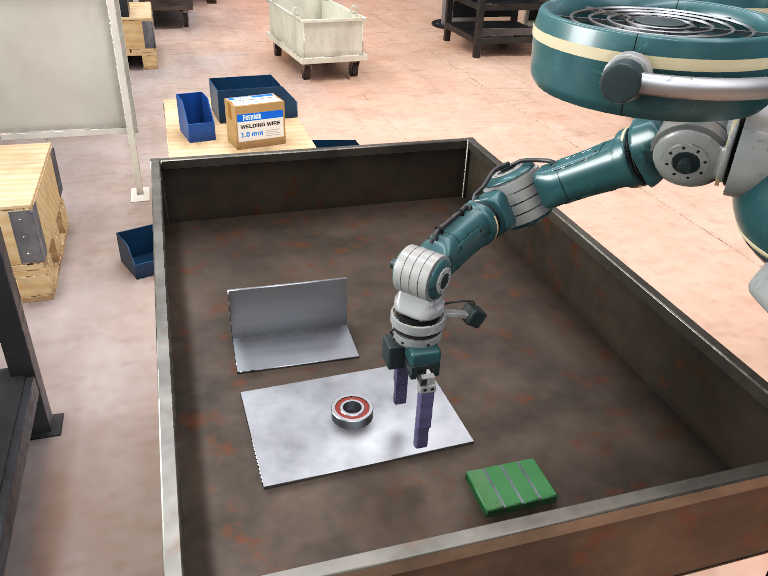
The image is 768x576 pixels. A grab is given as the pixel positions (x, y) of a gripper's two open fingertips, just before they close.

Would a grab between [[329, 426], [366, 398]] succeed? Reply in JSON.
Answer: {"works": true}

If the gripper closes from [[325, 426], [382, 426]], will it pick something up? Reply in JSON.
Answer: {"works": false, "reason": "slips"}

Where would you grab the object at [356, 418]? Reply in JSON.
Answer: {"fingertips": [[324, 414], [379, 414]]}

